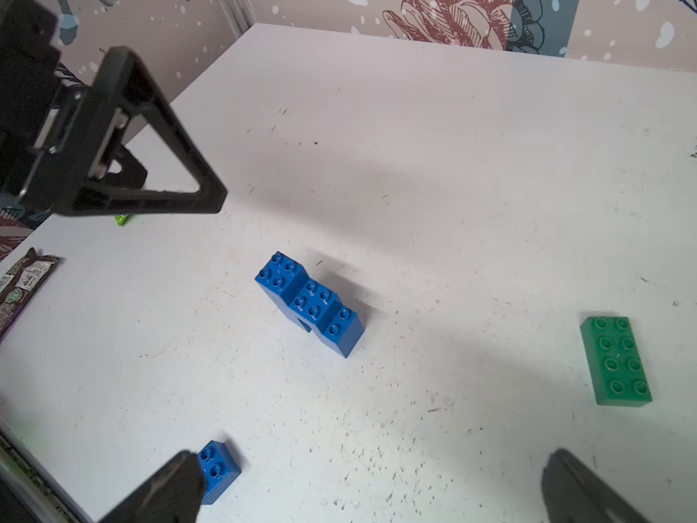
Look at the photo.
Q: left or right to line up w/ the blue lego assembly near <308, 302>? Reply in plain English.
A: To line up with the blue lego assembly near <308, 302>, the gripper must shift left.
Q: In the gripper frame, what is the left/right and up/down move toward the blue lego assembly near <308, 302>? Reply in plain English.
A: To center the blue lego assembly near <308, 302> on the tool axis, the gripper moves 5.8 cm to the left and 7.1 cm down.
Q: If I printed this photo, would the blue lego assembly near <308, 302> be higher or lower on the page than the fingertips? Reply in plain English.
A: The blue lego assembly near <308, 302> is higher in the photo.
